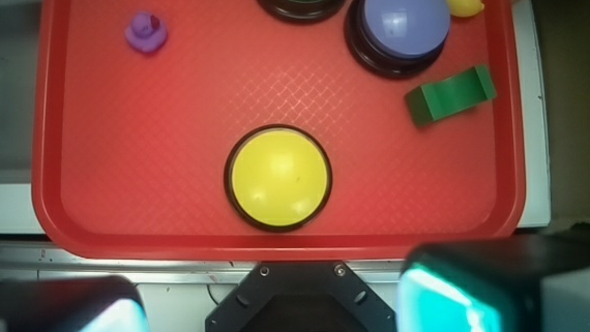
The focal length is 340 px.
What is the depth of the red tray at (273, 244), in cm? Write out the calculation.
Physical span ≈ 40.3 cm
Edge pixels: (36, 90), (519, 90)
Span in pixels = 519 - 36 = 483 px
Distance from the camera = focal length · physical span / span in pixels = 340 · 40.3 / 483 = 28.4 cm
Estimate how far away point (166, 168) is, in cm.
28.0
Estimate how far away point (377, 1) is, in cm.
25.8
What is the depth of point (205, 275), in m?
0.278
